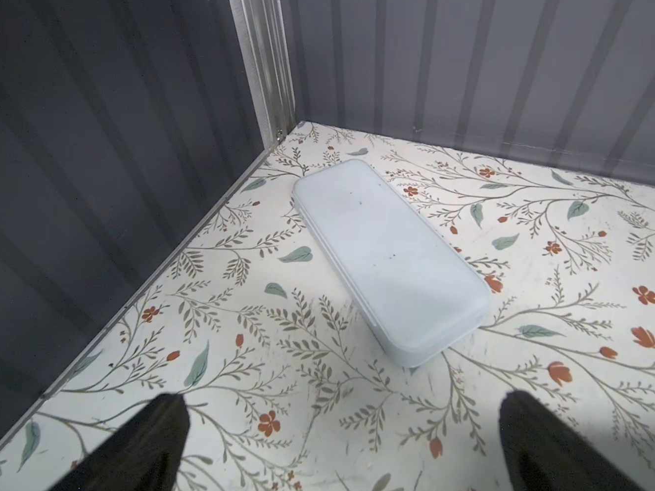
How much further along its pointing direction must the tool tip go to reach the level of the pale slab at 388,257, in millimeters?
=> 167 millimeters
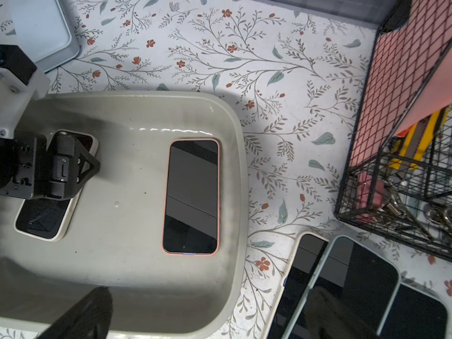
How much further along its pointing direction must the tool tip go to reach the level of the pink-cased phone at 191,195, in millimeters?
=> 183 millimeters
